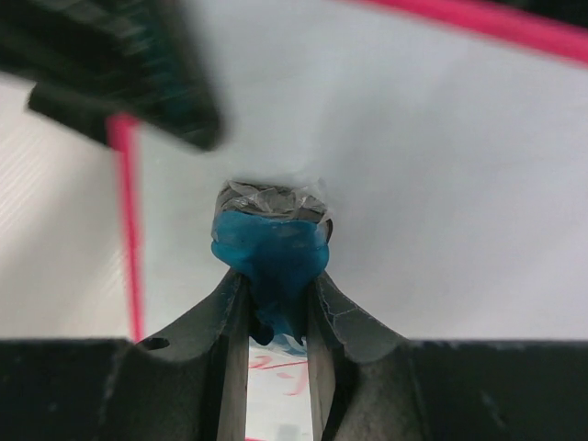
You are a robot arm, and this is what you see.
In camera coordinates, the spot at pixel (139, 87) has a depth of 9.5 cm.
The depth at the small blue eraser near (271, 253) is 11.4 cm.
Comparing the spot at pixel (427, 29) and the whiteboard near (446, 185), the smaller distance from the camera belongs to the spot at pixel (427, 29).
A string stretched from the whiteboard near (446, 185) to the small blue eraser near (271, 253) would measure 5.8 cm.
Looking at the spot at pixel (204, 324) and the spot at pixel (397, 119), what sits nearer the lens is the spot at pixel (204, 324).
The camera is separated from the spot at pixel (478, 331) by 17.7 cm.
